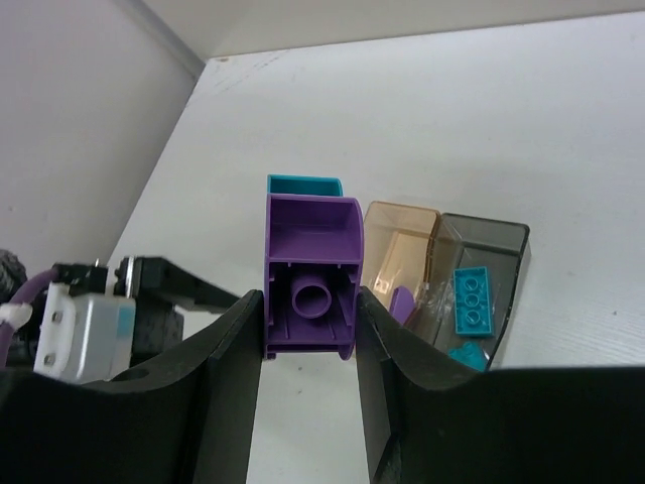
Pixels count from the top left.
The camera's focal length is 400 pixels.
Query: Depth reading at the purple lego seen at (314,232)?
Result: roughly 144 mm
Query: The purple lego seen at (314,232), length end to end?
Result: roughly 55 mm
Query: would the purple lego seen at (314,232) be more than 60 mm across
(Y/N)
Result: N
